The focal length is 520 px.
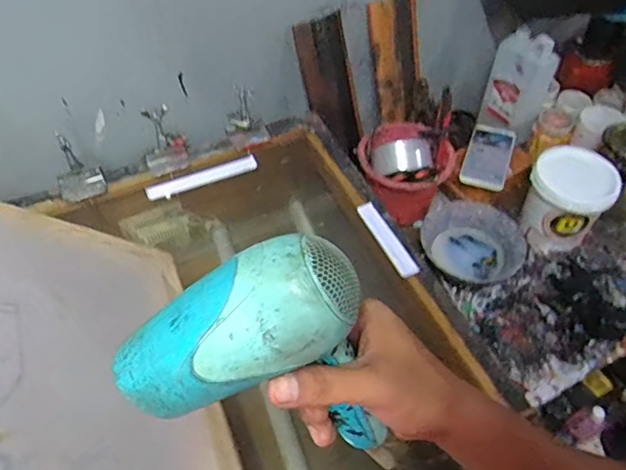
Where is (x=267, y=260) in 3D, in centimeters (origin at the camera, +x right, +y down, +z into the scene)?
(-2.3, 1.3, 26.7)

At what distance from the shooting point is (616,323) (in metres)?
0.74

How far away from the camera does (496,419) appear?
1.052 ft

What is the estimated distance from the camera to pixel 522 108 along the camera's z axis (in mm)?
960

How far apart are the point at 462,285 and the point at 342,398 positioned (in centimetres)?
55.0

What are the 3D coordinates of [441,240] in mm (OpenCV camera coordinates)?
(208, 8, 844)

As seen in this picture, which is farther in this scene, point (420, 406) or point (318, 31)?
point (318, 31)

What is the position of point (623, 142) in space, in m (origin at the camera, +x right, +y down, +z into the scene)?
(0.471, -0.140, 0.792)

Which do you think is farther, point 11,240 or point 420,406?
point 11,240

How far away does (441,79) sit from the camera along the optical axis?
1171 mm

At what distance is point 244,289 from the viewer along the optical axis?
26.2 cm

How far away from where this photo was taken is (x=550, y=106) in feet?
3.08

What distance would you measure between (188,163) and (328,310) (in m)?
0.57

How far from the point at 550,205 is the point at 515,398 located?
0.34 m

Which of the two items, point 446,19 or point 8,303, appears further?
point 446,19

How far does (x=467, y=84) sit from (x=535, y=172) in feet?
1.27

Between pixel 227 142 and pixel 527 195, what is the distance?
48.9 centimetres

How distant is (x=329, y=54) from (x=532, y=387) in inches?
23.80

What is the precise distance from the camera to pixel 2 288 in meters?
0.43

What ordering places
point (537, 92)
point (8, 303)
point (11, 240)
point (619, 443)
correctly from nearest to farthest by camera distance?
1. point (8, 303)
2. point (11, 240)
3. point (537, 92)
4. point (619, 443)

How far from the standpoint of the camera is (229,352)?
0.866ft

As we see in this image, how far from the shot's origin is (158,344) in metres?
0.28

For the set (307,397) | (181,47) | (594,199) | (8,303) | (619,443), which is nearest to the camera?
(307,397)
